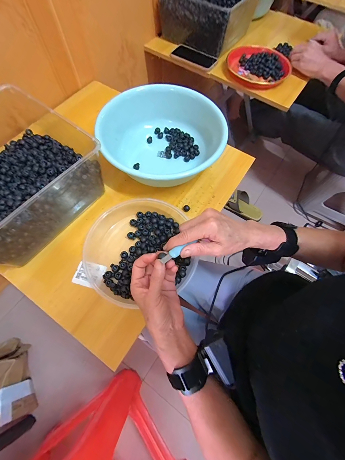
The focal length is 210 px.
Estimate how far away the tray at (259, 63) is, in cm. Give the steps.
Edge pixels: (226, 66), (292, 69)
Physical span: about 23.4 cm
Span in the image = sqrt((292 - 226)^2 + (69 - 66)^2) = 66 px
Distance = focal length * physical span / span in the image = 210 * 23.4 / 66 = 74.5 cm
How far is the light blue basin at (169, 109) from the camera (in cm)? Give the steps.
Edge pixels: (94, 135), (228, 135)
Physical span: about 33.1 cm
Span in the image = 228 - 94 = 134 px
Distance = focal length * physical span / span in the image = 210 * 33.1 / 134 = 51.9 cm
